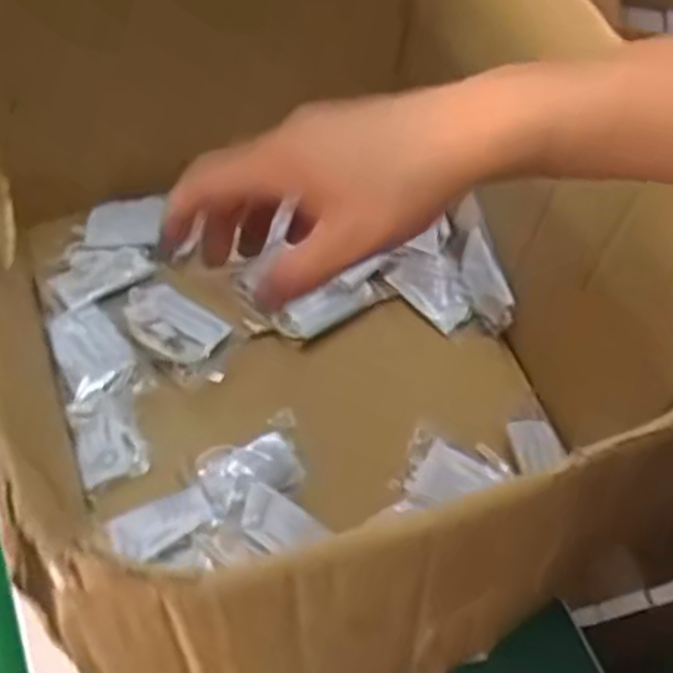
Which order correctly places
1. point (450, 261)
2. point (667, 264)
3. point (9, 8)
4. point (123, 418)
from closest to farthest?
point (667, 264), point (9, 8), point (123, 418), point (450, 261)

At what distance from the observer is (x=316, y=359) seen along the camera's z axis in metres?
0.656

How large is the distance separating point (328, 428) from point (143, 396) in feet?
0.460

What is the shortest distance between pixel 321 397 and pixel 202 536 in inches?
6.11

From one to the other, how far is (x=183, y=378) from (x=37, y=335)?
0.111 m

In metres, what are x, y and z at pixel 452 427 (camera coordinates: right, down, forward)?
(0.090, 0.070, 0.646)

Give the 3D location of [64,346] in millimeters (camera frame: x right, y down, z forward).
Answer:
(-202, 7, 626)

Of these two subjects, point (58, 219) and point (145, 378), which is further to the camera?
point (58, 219)

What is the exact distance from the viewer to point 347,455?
0.641m

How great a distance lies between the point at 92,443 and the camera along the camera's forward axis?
1.945ft

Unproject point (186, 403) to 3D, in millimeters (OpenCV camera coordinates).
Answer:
(-111, 50, 624)

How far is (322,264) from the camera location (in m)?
0.365

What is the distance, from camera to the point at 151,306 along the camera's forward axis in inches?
25.78

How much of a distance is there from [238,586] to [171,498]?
28.6 centimetres

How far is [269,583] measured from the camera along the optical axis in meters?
0.295

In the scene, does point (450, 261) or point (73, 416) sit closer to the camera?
point (73, 416)

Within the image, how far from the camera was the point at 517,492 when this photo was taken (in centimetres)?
31.6

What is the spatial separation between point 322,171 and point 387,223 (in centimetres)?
3.5

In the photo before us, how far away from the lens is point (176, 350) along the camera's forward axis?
638 mm

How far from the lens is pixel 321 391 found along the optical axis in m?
0.648

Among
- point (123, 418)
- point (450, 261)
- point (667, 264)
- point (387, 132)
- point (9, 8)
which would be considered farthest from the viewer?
point (450, 261)

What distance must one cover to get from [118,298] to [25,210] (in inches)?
4.90

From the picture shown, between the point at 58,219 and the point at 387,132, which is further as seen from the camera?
the point at 58,219
